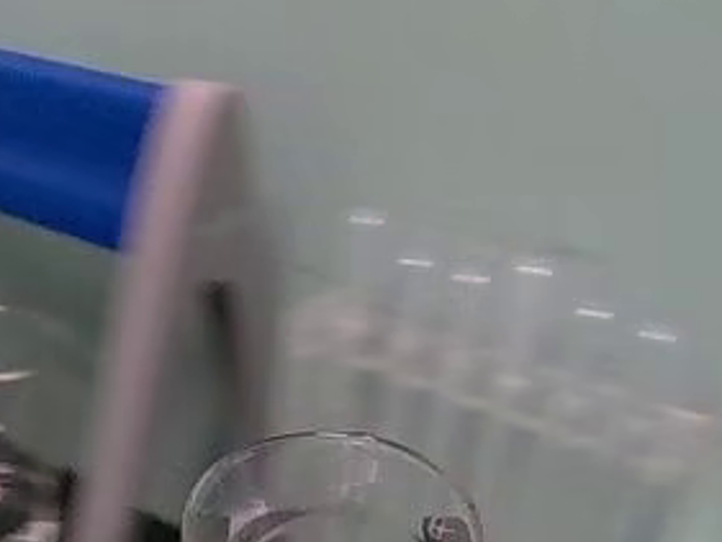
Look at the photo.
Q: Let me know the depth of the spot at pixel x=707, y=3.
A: Around 36.6 centimeters.
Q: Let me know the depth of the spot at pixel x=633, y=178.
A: Around 39.7 centimeters.
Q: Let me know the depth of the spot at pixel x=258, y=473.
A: Around 16.1 centimeters.
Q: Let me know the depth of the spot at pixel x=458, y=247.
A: Around 44.3 centimeters.
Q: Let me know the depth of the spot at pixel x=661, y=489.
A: Around 42.4 centimeters.
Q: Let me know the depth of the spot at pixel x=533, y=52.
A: Around 40.3 centimeters.
